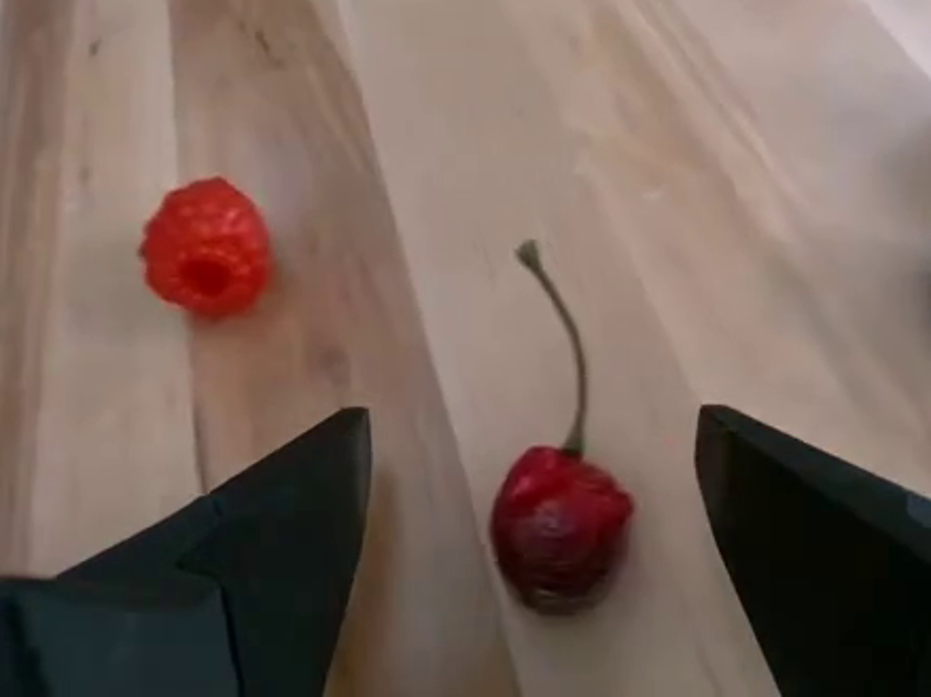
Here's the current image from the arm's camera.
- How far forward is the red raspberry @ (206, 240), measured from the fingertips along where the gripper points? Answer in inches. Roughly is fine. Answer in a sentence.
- The fingertips would come level with the red raspberry @ (206, 240) after a forward move of 1 in.
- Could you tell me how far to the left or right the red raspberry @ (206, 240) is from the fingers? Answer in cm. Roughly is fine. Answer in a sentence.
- The sideways correction needed to align the end effector with the red raspberry @ (206, 240) is 6 cm left.
